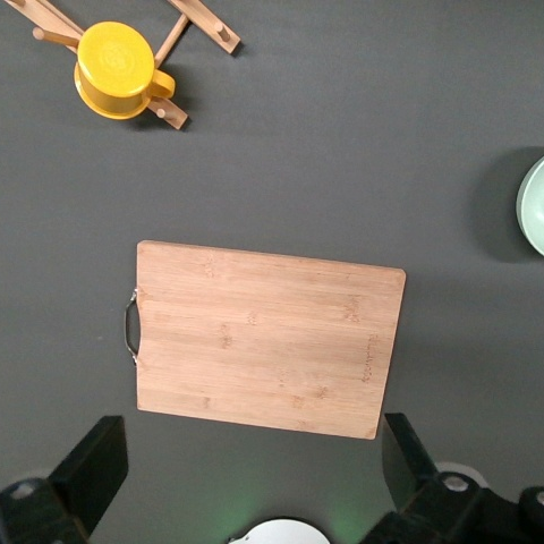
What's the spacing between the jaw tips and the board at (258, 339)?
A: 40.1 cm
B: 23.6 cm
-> A: 40.1 cm
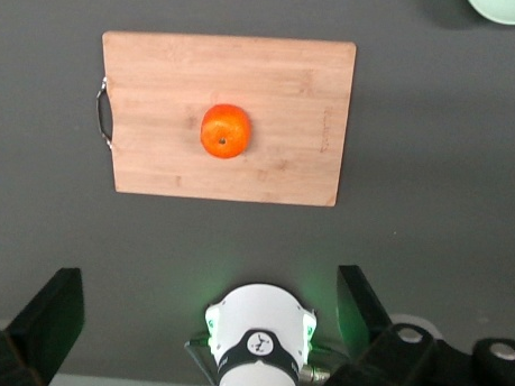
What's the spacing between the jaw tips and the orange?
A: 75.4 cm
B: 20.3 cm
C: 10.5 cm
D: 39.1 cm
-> D: 39.1 cm
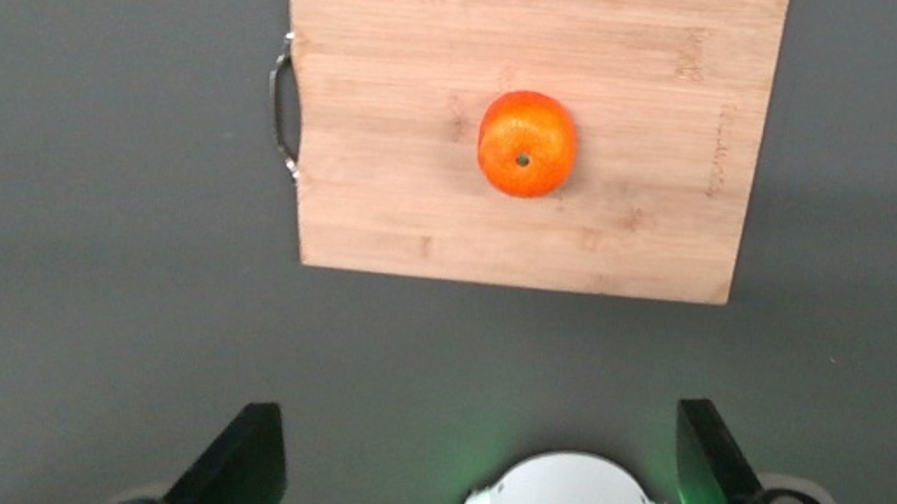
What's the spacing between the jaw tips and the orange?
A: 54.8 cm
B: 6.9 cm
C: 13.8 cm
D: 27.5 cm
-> D: 27.5 cm
